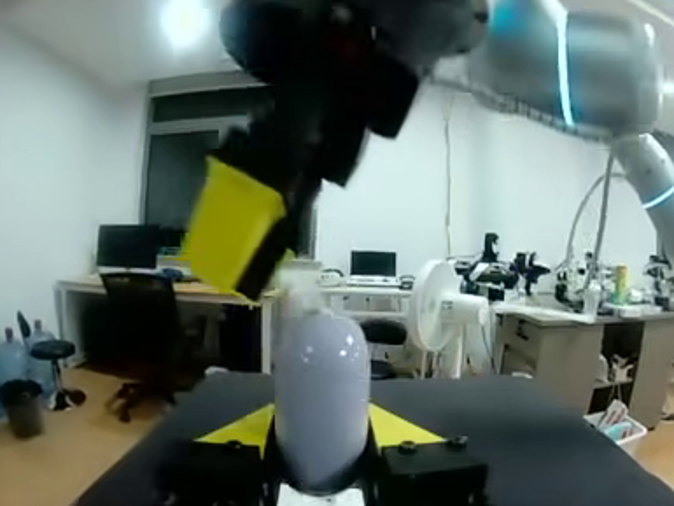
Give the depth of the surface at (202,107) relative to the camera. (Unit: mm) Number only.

3011

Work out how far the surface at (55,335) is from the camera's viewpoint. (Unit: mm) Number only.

2128

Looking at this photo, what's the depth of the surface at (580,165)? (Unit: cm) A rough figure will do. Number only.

275

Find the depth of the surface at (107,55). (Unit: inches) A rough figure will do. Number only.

84

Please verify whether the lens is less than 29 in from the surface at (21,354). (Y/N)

N

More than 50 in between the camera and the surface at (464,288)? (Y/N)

Y

